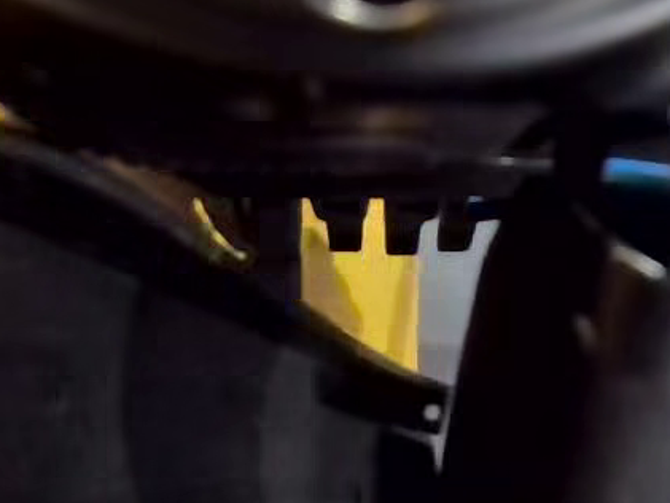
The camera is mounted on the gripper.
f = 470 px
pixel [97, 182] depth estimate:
2.6 in
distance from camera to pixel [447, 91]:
1.9 in
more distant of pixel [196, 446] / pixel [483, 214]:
pixel [483, 214]
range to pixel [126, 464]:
2.6 in
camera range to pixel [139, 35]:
1.9 in
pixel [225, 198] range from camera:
3.6 in
